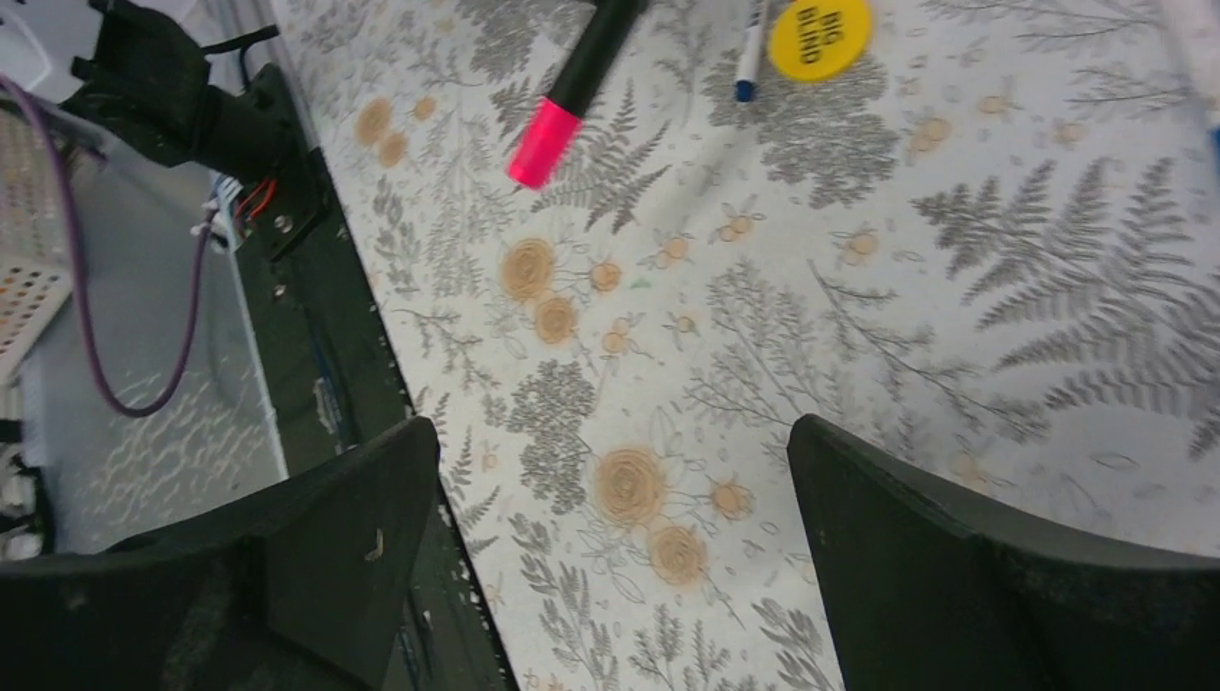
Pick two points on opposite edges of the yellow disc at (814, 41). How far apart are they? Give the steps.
True span ≈ 4.9 cm
Endpoints: (770, 41), (868, 41)
Apparent span = 868 − 770 = 98 px
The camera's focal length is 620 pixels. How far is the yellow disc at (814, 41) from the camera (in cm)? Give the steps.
Distance from the camera = focal length × true span / apparent span = 620 × 4.9 / 98 = 31.0 cm
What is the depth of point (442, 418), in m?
0.390
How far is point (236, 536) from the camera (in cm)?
7.8
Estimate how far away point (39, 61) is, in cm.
37.7
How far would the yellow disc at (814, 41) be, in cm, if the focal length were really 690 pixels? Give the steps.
Distance from the camera = focal length × true span / apparent span = 690 × 4.9 / 98 = 34.5 cm
